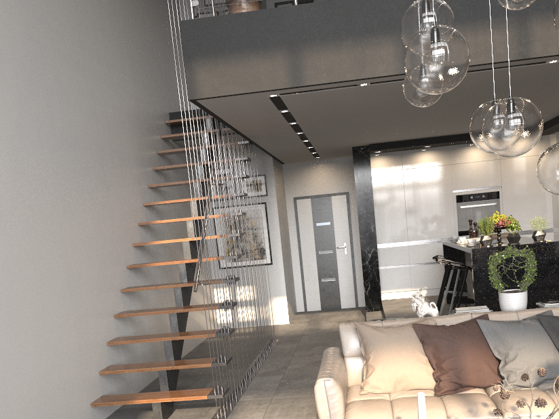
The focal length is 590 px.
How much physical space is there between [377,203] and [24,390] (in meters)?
6.41

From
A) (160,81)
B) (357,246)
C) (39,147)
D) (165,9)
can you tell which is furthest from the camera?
(357,246)

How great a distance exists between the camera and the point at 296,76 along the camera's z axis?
15.8 feet

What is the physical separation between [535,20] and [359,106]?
5.86 ft

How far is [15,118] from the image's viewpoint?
182 inches

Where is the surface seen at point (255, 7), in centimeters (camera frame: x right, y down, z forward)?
(-19, -165, 525)

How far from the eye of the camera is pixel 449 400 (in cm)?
358

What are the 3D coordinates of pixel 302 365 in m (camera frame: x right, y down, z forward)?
(0.25, 1.75, 6.54)

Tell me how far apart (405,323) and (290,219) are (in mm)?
6467

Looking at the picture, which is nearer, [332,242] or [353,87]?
[353,87]

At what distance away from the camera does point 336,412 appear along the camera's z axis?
3.55 metres

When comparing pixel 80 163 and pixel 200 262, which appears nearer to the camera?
pixel 200 262

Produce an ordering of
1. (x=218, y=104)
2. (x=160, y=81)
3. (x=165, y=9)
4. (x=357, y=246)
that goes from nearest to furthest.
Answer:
(x=218, y=104) < (x=160, y=81) < (x=165, y=9) < (x=357, y=246)

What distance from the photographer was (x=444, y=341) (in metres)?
3.90

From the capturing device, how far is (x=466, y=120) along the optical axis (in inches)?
295

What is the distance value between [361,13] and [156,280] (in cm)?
387

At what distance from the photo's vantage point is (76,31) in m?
5.90

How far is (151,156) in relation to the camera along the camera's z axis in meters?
7.50

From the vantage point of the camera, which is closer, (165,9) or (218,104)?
(218,104)

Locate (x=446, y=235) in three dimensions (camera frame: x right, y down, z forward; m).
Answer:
(2.61, 0.40, 9.26)

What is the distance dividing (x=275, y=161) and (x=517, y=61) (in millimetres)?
5533

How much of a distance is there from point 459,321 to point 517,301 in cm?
57

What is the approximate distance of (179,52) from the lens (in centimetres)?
936
